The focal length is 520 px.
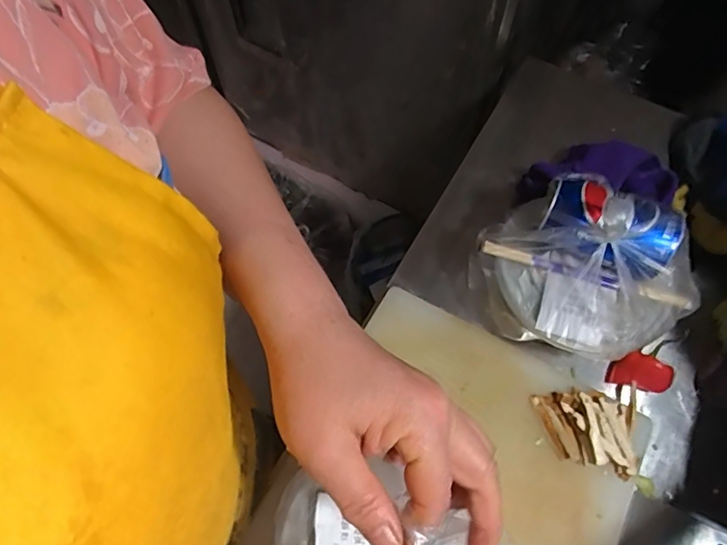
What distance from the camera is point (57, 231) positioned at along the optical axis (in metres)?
0.170

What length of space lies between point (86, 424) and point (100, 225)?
2.70 inches

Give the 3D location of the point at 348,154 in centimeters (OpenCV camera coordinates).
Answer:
(-3.1, -24.1, 105.0)

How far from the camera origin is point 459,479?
0.250 meters

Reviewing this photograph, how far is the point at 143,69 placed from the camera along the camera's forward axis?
29.9 cm

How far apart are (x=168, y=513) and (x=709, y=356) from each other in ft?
1.763

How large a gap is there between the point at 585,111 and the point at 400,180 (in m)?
0.387

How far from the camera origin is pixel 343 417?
0.736 ft

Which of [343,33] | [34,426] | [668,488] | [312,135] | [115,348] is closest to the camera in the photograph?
[34,426]

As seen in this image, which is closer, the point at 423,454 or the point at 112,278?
the point at 112,278

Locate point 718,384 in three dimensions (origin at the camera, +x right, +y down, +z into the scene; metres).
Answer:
(0.351, 0.111, 0.516)

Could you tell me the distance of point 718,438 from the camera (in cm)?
49.6

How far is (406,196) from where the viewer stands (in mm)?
1042

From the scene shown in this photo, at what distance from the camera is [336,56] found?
89.4 centimetres

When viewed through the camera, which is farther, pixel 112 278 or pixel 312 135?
pixel 312 135

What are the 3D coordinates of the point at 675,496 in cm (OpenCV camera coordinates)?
(28.7, 20.6, 48.1)

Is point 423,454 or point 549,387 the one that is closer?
point 423,454

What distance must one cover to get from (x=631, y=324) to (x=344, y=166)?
764 mm

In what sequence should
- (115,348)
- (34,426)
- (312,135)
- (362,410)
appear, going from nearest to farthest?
(34,426) < (115,348) < (362,410) < (312,135)

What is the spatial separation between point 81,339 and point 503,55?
0.685m

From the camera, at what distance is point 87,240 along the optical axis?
6.98 inches

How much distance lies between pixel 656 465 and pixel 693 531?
0.057 metres

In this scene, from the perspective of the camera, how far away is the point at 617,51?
1.041 m
